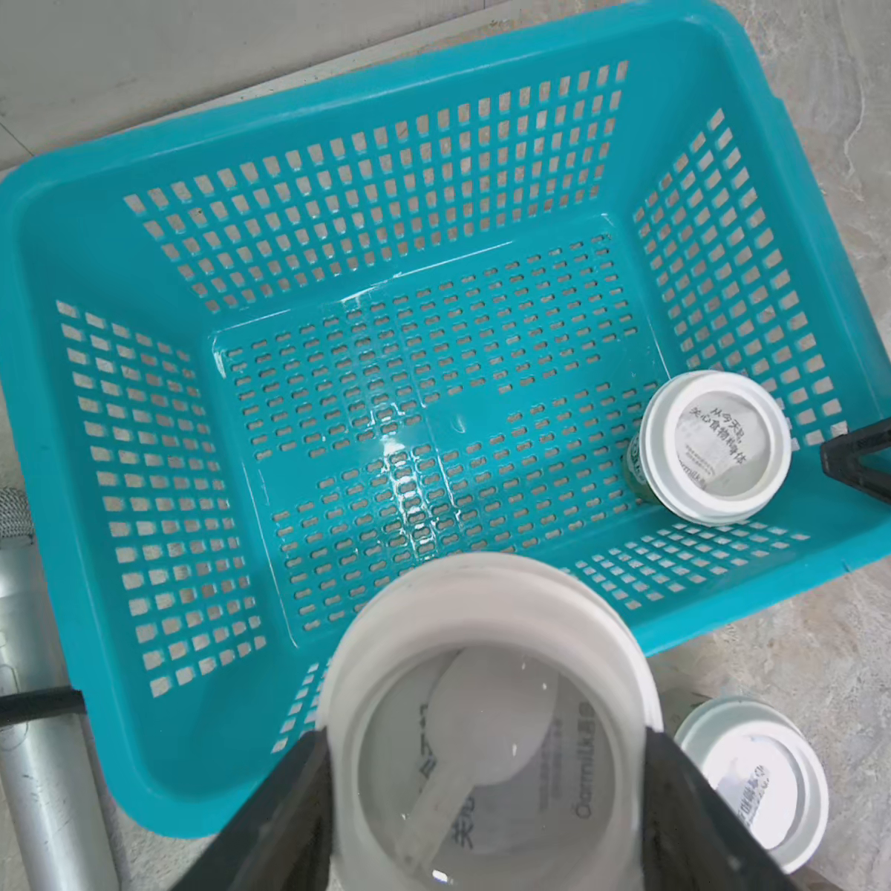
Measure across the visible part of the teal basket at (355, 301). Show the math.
Actual size ≈ 34.8 cm
Edges: (37, 525), (841, 247)
Size in pixels = √((841 - 37)² + (525 - 247)²) = 851 px
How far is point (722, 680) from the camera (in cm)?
30.0
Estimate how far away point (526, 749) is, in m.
0.090
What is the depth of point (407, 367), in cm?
30.8
